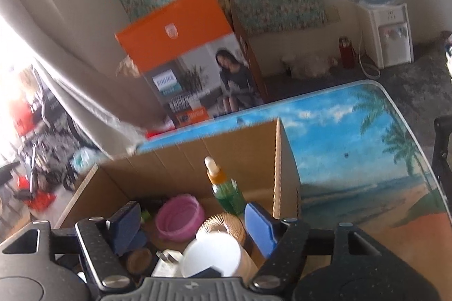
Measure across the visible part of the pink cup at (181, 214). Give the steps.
True size ≈ 8.1 cm
Endpoints: (165, 241), (193, 196)
Apparent size = √((193 - 165)² + (241 - 196)²) = 53 px
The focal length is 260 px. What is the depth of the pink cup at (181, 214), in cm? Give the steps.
Depth = focal length × true size / apparent size = 260 × 8.1 / 53 = 39.7 cm
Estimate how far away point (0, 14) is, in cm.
95.8
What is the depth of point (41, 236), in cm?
7.2
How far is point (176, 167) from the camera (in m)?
0.388
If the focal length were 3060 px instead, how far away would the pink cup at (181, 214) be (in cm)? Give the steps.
Depth = focal length × true size / apparent size = 3060 × 8.1 / 53 = 467.7 cm
